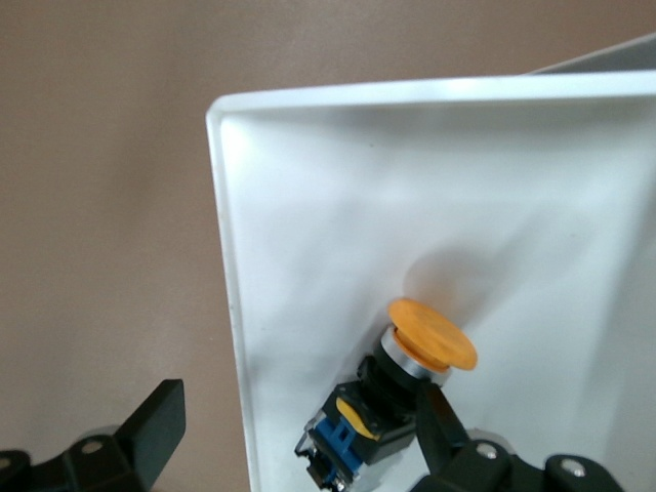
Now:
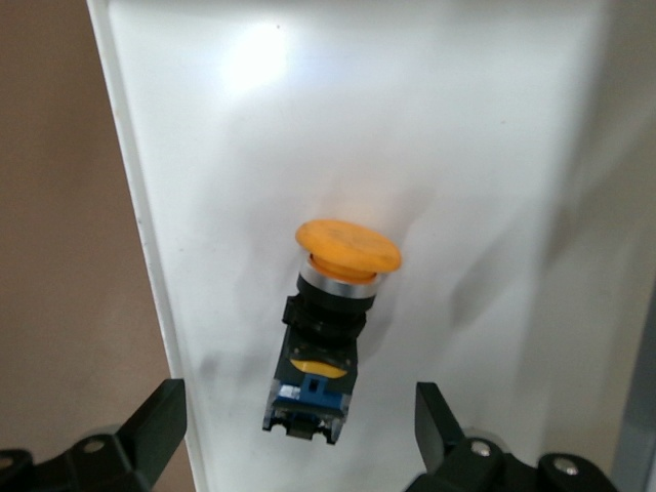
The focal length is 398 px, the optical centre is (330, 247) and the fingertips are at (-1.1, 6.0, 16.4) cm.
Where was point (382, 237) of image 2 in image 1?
[462, 335]
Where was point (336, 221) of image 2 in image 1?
[423, 307]
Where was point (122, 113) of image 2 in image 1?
[225, 216]
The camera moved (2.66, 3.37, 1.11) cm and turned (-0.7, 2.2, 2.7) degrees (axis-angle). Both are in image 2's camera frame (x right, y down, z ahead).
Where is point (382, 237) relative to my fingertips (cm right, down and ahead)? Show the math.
Same point in image 1: (462, 335)
Lens distortion: small
With the camera's turn undone = (462, 335) rotated by (0.7, -2.2, -2.7) degrees = (449, 323)
Shift in y = 323 - 237 = 86 px
Pixels from centre = 323 - 247 = 76 px
Depth = (focal length * move down - pixels from centre * move ahead) / shift = (398 * 3.37 - 76 * 1.11) / 86 = (1341.26 - 84.36) / 86 = 1256.9 / 86 = 14.6 cm
Right of the camera = (x - centre x) * depth / focal length = (382 - 330) * 14.6 / 398 = 1.9 cm
Down from the camera = (y - centre y) * depth / focal length = (237 - 247) * 14.6 / 398 = -0.4 cm
From the fingertips = (right, down, depth) - fingertips = (1.9, -0.4, 14.6) - (-1.1, 6.0, 16.4) = (3.0, -6.4, -1.8) cm
Between the fingers? no
